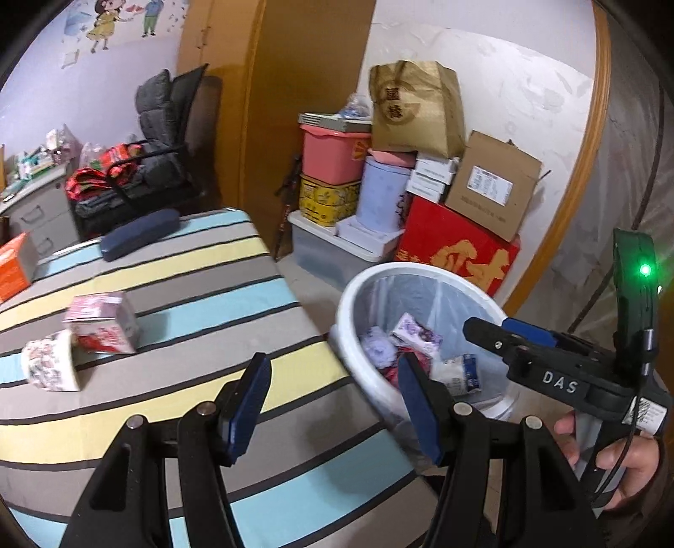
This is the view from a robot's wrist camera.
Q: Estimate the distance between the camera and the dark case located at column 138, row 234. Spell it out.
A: thirty centimetres
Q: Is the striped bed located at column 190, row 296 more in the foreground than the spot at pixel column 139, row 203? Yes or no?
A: yes
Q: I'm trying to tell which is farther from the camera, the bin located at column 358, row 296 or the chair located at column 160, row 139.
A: the chair
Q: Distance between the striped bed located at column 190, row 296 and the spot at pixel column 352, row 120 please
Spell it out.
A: seventy-six centimetres
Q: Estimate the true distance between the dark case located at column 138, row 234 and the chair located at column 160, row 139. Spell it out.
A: sixty centimetres
